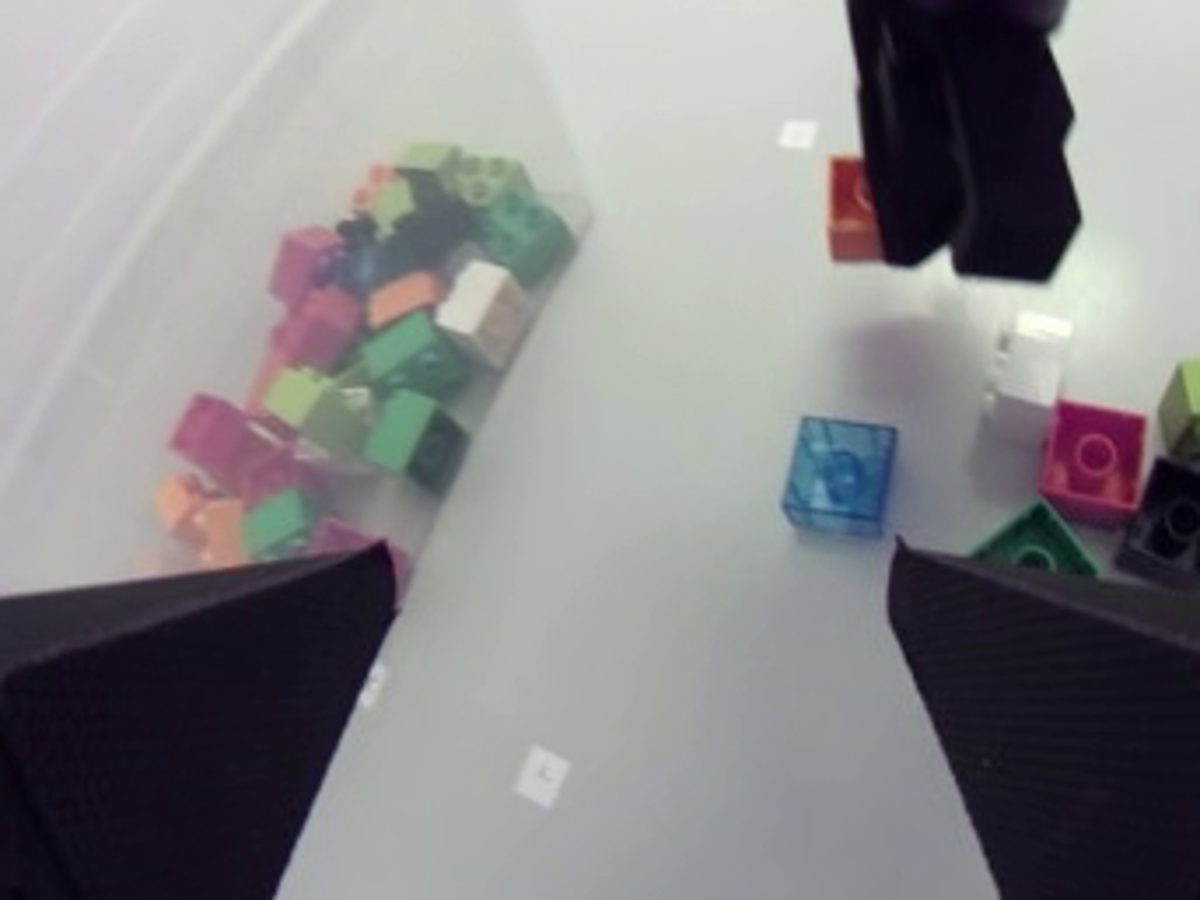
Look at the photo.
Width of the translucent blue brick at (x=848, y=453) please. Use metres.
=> 0.030 m
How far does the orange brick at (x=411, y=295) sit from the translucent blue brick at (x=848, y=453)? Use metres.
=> 0.152 m
